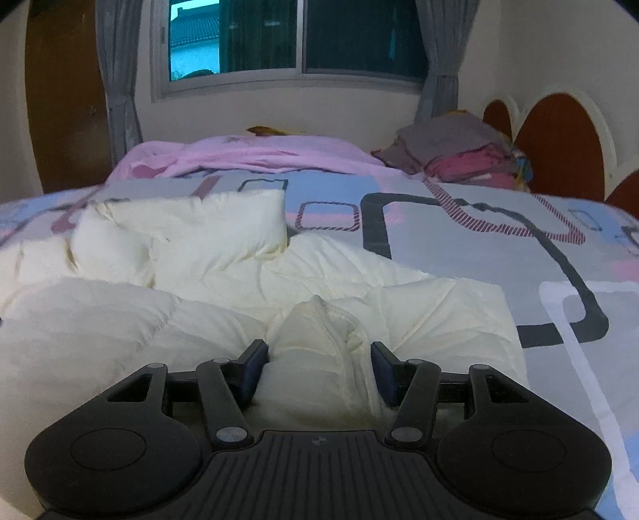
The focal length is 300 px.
the cream quilted garment @ (248, 308) z-depth ... 16 centimetres
point-to-point distance the cream quilted garment @ (248, 308)–the spot at (250, 130) ... 139 centimetres
farther object (the spot at (474, 194) | the spot at (555, 124)) ... the spot at (555, 124)
the spot at (541, 357) depth estimate ... 17 centimetres
